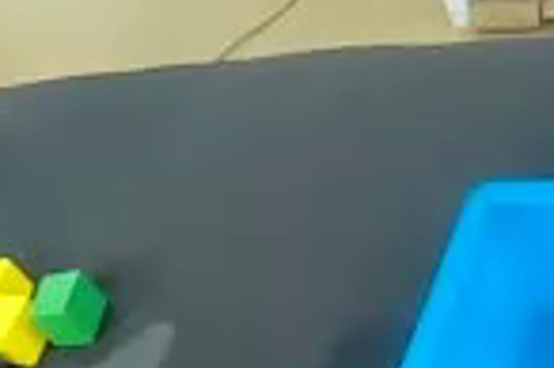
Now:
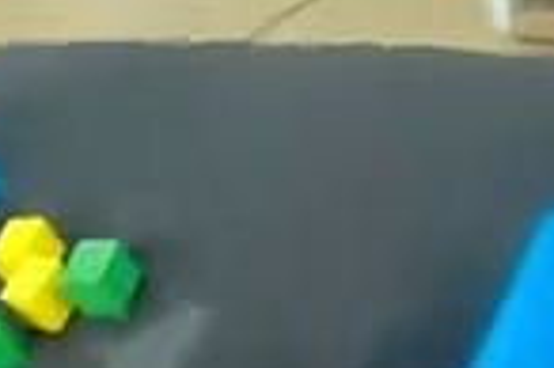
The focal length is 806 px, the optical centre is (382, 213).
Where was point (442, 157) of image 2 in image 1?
[386, 151]
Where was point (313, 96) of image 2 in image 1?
[259, 107]
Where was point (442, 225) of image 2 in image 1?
[390, 217]
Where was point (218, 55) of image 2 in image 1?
[167, 77]
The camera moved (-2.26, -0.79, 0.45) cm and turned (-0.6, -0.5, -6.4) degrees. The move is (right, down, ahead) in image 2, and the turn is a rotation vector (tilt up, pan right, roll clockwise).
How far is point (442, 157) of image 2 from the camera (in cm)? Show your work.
Same point in image 1: (386, 151)
Lens distortion: small
With the camera's turn undone = (386, 151) rotated by (0.6, 0.5, 6.4) degrees = (400, 144)
Parallax in x = 400 - 442 = -42 px
Pixels from centre = 400 - 382 = 18 px
Depth = (focal length * move right - pixels from centre * move ahead) / parallax = (806 * (-2.26) - 18 * 0.45) / (-42) = (-1821.56 - 8.1) / (-42) = -1829.66 / (-42) = 43.6 cm
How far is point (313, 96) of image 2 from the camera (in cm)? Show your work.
Same point in image 1: (259, 107)
Lens distortion: small
With the camera's turn undone = (259, 107) rotated by (0.6, 0.5, 6.4) degrees = (279, 86)
Parallax in x = 279 - 313 = -34 px
Pixels from centre = 279 - 382 = -103 px
Depth = (focal length * move right - pixels from centre * move ahead) / parallax = (806 * (-2.26) - (-103) * 0.45) / (-34) = (-1821.56 - (-46.35)) / (-34) = -1775.21 / (-34) = 52.2 cm
